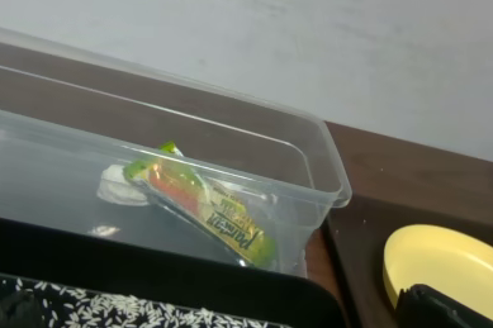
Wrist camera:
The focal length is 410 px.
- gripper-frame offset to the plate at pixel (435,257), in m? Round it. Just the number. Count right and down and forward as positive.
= 0.22, 0.19, 0.25
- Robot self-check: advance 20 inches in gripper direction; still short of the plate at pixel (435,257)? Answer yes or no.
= no
